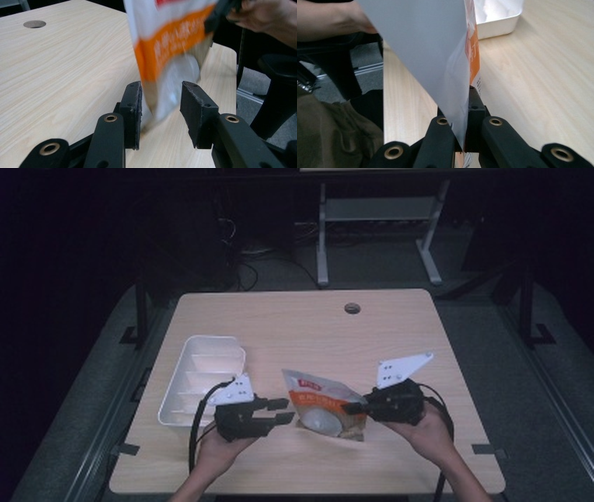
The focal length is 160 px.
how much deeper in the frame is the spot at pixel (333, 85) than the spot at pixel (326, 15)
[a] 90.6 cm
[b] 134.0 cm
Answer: a
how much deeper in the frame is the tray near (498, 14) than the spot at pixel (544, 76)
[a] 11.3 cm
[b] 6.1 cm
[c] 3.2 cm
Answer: a
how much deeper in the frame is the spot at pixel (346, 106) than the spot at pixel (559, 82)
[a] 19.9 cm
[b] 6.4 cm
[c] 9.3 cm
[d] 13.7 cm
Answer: c
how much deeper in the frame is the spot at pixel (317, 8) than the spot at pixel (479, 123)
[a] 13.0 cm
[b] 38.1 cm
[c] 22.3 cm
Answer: c
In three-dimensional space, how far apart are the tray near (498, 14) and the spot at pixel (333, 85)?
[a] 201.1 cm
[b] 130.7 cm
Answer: b
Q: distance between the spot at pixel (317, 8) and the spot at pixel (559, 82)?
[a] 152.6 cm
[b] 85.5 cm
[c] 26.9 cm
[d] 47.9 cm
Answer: d
